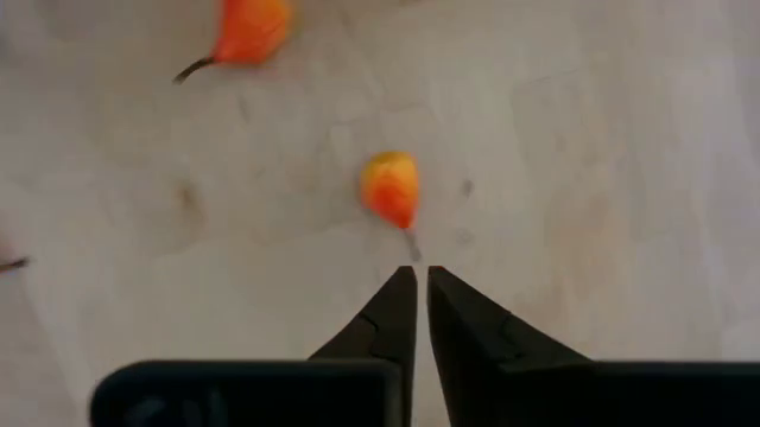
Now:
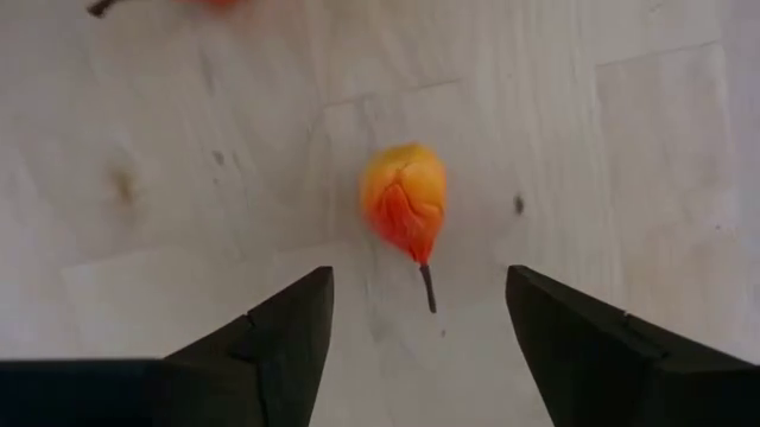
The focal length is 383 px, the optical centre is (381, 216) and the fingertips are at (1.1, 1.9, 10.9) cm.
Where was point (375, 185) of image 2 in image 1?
[373, 177]
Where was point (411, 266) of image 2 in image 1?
[398, 233]
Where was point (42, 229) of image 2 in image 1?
[128, 232]
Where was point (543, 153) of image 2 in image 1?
[480, 151]
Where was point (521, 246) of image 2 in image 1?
[472, 214]
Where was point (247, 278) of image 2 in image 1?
[284, 254]
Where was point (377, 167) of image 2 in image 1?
[371, 168]
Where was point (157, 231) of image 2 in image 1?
[215, 227]
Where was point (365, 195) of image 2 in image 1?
[365, 187]
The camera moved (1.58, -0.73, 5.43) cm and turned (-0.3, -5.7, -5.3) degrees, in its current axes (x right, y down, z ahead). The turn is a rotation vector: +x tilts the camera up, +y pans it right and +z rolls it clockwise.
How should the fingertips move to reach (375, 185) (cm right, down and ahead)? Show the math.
Same point in image 1: (373, 177)
Lens distortion: small
Without the rotation = (373, 177) rotated by (0.3, 5.7, 5.3) degrees = (415, 176)
Shift in x = 415 - 375 = 40 px
Pixels from centre = 415 - 381 = 34 px
Depth = (focal length * move right - pixels from centre * move ahead) / shift = (383 * 1.58 - 34 * 5.43) / 40 = (605.14 - 184.62) / 40 = 420.52 / 40 = 10.5 cm
Right of the camera = (x - centre x) * depth / focal length = (375 - 381) * 10.5 / 383 = -0.2 cm
Down from the camera = (y - centre y) * depth / focal length = (185 - 216) * 10.5 / 383 = -0.8 cm
From the fingertips = (right, down, depth) - fingertips = (-0.2, -0.8, 10.5) - (1.1, 1.9, 10.9) = (-1.3, -2.7, -0.4) cm
Is that point where the fingertips would close? no
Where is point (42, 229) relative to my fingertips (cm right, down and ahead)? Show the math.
Same point in image 1: (128, 232)
Lens distortion: small
Without the rotation = (128, 232) rotated by (0.3, 5.7, 5.3) degrees = (179, 209)
Shift in x = 179 - 42 = 137 px
Pixels from centre = 179 - 381 = -202 px
Depth = (focal length * move right - pixels from centre * move ahead) / shift = (383 * 1.58 - (-202) * 5.43) / 137 = (605.14 - (-1096.86)) / 137 = 1702 / 137 = 12.4 cm
Right of the camera ~ -11.2 cm
Down from the camera ~ 0.4 cm
From the fingertips = (right, down, depth) - fingertips = (-11.2, 0.4, 12.4) - (1.1, 1.9, 10.9) = (-12.3, -1.5, 1.5) cm
Is that point where the fingertips would close? no
